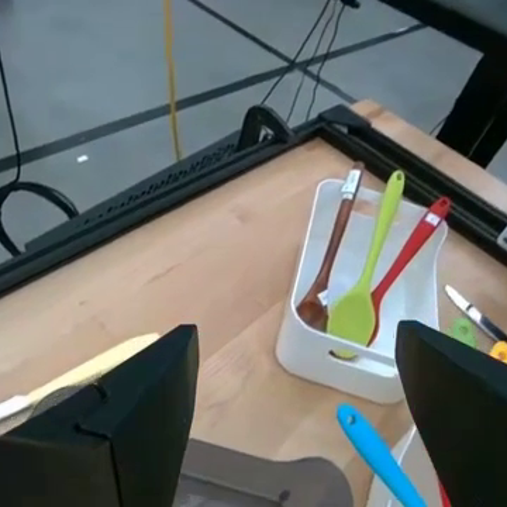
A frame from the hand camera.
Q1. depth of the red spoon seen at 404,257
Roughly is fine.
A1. Approximately 444 millimetres.

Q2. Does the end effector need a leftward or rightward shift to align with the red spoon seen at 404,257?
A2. Right.

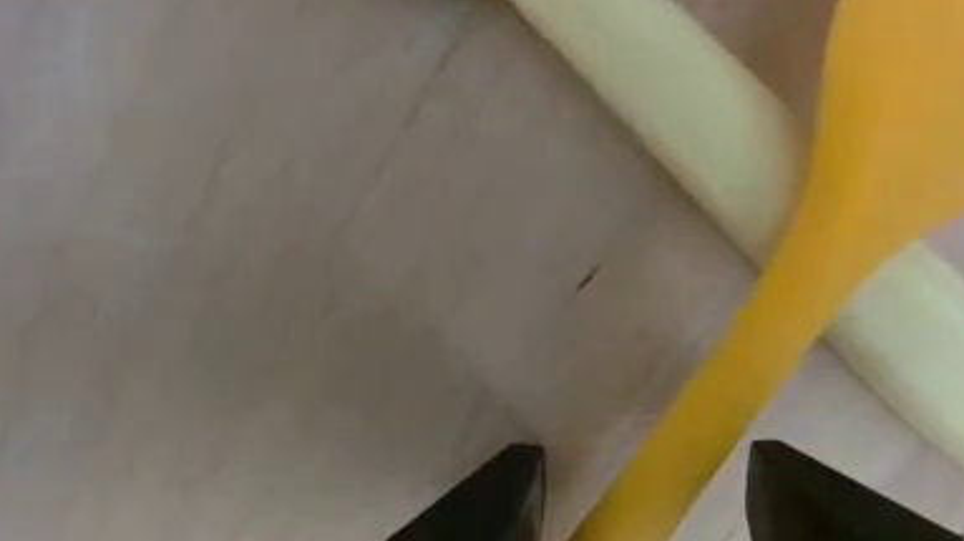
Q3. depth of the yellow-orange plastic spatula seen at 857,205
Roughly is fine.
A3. Approximately 88 millimetres.

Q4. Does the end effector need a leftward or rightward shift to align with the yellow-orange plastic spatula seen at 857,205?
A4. Right.

